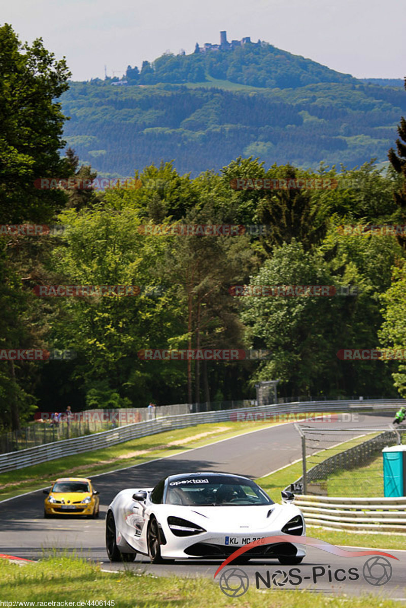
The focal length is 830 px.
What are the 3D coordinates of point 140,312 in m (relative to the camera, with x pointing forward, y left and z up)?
(74.50, 5.58, -0.80)

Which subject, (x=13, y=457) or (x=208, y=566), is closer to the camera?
(x=208, y=566)

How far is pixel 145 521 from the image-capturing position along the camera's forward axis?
10930mm

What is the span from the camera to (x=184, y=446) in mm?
49156

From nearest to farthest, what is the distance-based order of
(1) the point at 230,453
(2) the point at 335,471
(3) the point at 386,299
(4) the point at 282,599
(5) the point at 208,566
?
(4) the point at 282,599, (5) the point at 208,566, (2) the point at 335,471, (1) the point at 230,453, (3) the point at 386,299

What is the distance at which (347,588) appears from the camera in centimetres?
880

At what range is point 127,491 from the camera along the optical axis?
12734mm

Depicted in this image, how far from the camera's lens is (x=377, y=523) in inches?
688

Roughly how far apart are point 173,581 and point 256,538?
1494 mm

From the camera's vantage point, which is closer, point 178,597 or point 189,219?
point 178,597

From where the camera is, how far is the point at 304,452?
19.6 m

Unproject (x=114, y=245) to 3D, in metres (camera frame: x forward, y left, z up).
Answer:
(76.50, 8.16, 5.40)

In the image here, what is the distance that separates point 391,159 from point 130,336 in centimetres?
3060

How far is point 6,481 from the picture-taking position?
3641 centimetres

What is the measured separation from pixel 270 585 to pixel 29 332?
1939 inches

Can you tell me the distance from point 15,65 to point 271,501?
2815 cm

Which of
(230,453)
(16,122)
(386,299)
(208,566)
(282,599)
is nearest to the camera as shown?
(282,599)

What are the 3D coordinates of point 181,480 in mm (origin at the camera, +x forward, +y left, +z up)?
(11625, 295, -2469)

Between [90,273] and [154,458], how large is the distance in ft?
109

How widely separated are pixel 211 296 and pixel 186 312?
2.76 metres

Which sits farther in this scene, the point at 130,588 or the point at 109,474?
the point at 109,474

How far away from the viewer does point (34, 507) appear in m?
28.0

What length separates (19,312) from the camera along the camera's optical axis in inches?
1831
